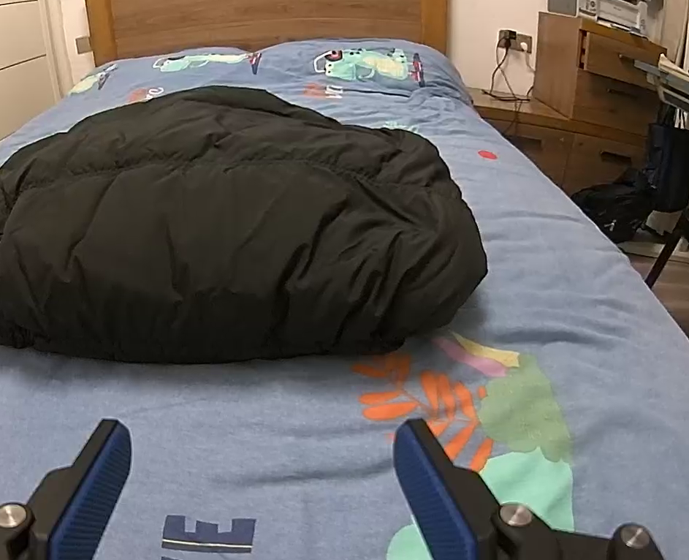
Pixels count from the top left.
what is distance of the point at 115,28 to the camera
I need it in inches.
It's about 63.6 inches away.
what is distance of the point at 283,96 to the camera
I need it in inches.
It's about 46.0 inches away.
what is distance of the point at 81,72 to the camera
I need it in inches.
It's about 69.8 inches away.
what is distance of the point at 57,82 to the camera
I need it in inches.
It's about 68.8 inches away.
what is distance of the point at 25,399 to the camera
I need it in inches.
It's about 12.6 inches away.
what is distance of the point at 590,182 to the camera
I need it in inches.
It's about 66.8 inches away.
